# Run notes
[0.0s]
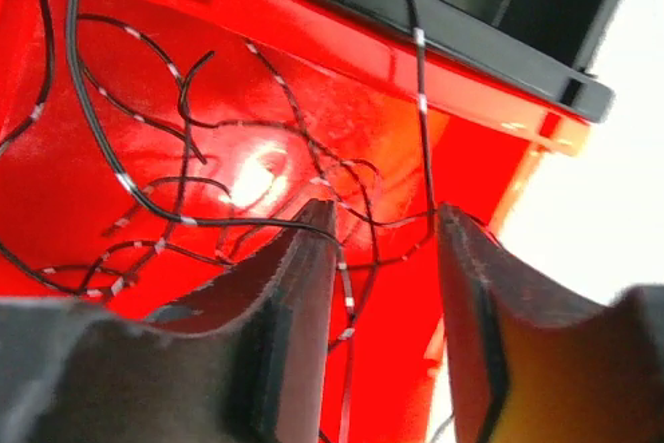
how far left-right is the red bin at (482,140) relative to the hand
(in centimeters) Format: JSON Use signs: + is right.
{"right_cm": 3.7}
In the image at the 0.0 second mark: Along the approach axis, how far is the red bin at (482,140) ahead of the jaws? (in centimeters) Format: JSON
{"estimate_cm": 4.9}
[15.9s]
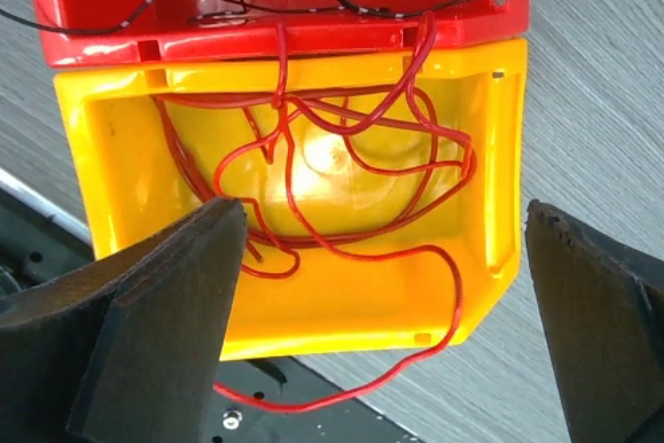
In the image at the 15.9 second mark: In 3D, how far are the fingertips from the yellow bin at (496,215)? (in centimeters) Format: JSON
{"estimate_cm": 10.1}
